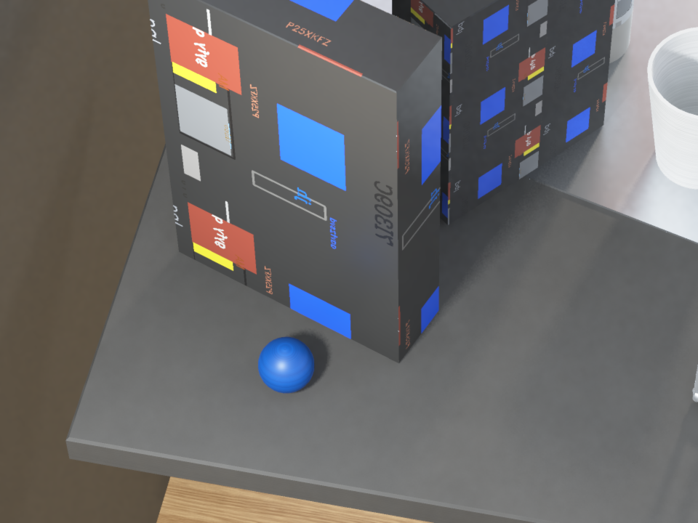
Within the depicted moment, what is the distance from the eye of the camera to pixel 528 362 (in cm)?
182.2

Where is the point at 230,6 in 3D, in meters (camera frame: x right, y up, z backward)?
(-0.076, 0.163, -1.631)

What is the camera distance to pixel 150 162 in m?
2.396

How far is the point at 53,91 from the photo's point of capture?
2.025m

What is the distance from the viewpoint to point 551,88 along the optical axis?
1861 millimetres

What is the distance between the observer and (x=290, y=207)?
1753 millimetres

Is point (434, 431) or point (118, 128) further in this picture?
point (118, 128)

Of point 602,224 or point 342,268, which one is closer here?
point 342,268

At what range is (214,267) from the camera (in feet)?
6.148

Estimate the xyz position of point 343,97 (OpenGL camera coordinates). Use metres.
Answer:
(-0.003, 0.104, -1.622)

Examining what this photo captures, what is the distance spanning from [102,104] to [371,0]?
0.932ft

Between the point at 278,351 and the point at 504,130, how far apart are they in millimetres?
237

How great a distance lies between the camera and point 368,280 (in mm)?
1765

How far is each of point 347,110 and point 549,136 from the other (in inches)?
12.36

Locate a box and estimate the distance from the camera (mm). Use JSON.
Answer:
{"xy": [307, 156], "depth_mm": 1695}

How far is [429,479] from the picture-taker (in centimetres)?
176.6

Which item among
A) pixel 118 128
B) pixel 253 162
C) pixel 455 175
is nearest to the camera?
pixel 253 162

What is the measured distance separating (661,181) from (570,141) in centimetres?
7.5
